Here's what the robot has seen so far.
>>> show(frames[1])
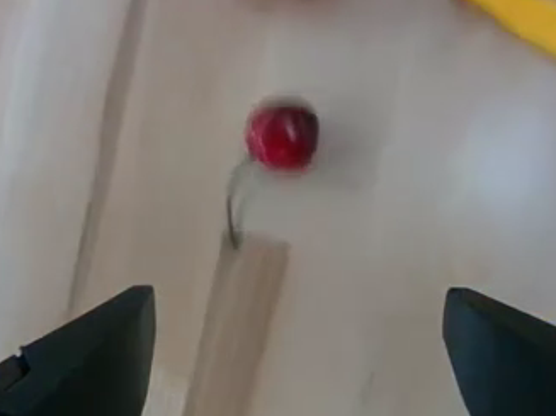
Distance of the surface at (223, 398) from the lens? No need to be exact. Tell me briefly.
I'd say 0.18 meters.
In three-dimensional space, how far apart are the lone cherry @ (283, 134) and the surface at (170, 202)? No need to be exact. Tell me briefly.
0.05 meters
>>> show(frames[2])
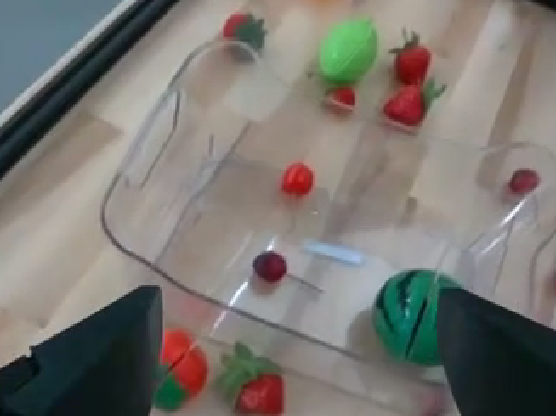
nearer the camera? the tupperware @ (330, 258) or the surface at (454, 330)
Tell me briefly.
Closer: the surface at (454, 330)
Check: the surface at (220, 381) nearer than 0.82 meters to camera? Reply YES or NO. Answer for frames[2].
YES
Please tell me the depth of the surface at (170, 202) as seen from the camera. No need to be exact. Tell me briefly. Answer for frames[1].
The depth is 0.19 meters.
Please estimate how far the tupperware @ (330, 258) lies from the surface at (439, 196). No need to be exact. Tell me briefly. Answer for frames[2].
roughly 0.11 meters
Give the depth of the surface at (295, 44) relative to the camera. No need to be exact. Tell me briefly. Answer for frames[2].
Close to 0.52 meters.
